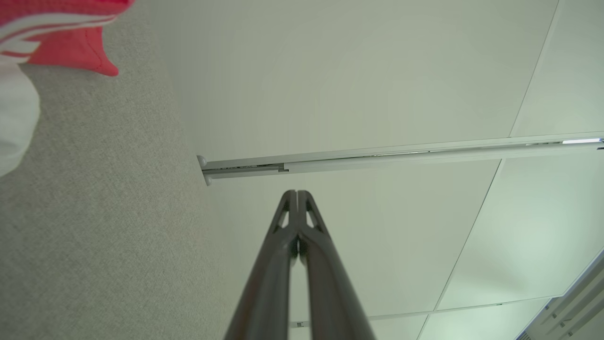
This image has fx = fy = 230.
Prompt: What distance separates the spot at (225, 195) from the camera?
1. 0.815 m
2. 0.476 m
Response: 1

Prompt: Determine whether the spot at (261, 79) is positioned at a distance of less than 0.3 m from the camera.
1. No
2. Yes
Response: 1

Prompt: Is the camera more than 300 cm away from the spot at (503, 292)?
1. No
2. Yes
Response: 1

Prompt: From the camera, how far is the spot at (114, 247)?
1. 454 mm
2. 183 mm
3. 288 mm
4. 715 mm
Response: 2

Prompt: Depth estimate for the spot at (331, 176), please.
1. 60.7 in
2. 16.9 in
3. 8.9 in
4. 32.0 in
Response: 4

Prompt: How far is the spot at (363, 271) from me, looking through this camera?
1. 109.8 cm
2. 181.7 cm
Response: 1

